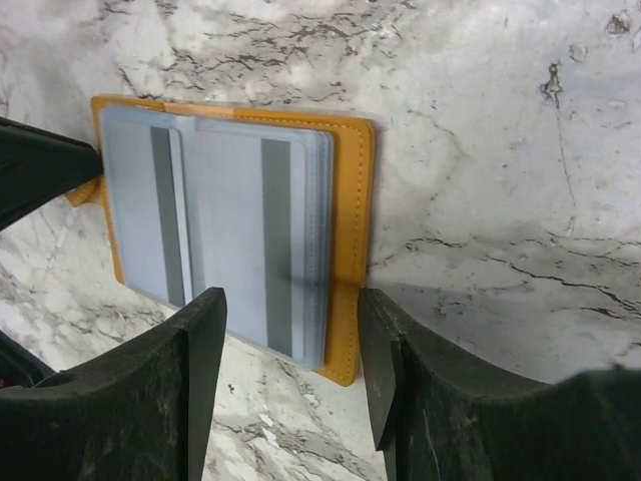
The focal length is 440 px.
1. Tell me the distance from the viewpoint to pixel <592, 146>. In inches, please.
4.3 inches
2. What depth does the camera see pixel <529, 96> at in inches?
4.5 inches
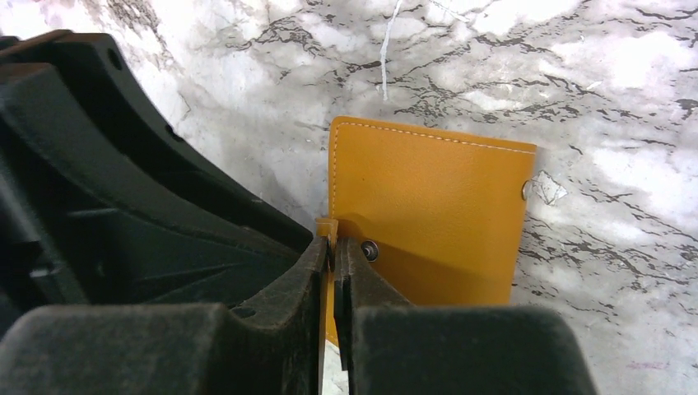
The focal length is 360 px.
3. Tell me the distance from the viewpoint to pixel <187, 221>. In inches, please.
4.6 inches
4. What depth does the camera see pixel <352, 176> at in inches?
5.7 inches
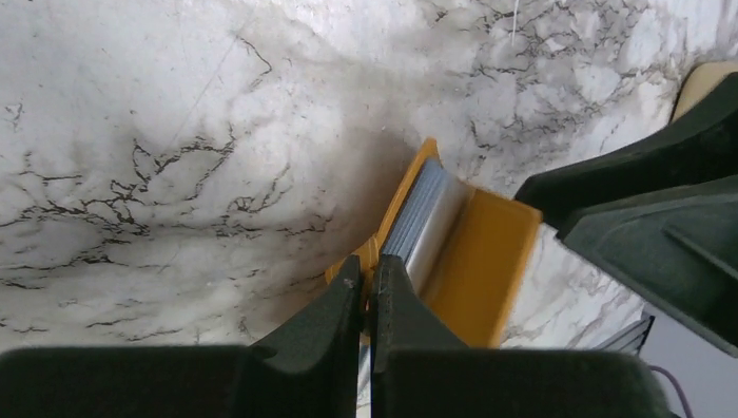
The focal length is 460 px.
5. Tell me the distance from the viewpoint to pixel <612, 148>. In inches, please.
14.7 inches
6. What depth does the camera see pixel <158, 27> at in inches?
5.0 inches
